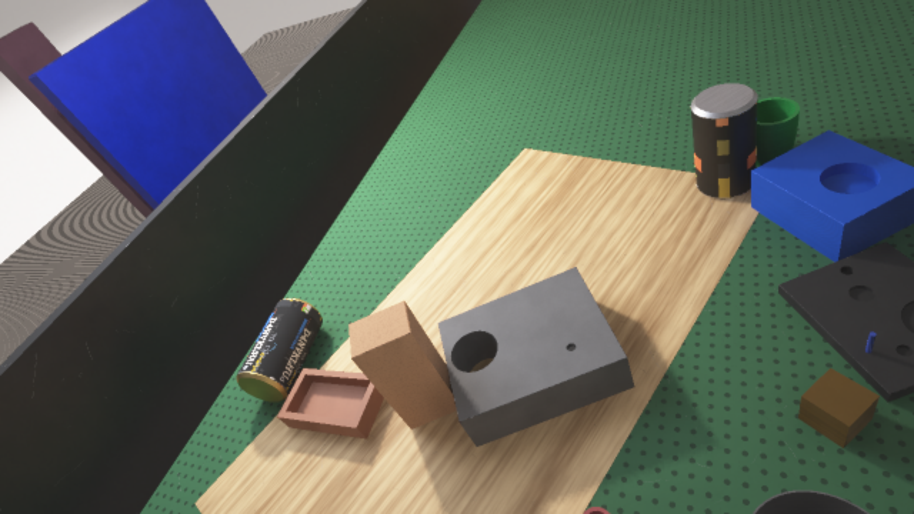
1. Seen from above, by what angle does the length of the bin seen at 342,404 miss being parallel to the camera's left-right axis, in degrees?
18°
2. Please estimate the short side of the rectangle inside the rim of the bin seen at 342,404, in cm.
5 cm
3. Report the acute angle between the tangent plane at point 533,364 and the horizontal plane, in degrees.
0°
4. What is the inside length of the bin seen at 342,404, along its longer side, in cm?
10 cm
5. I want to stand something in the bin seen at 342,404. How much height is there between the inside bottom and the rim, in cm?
2 cm
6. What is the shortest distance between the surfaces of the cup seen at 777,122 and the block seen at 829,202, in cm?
3 cm
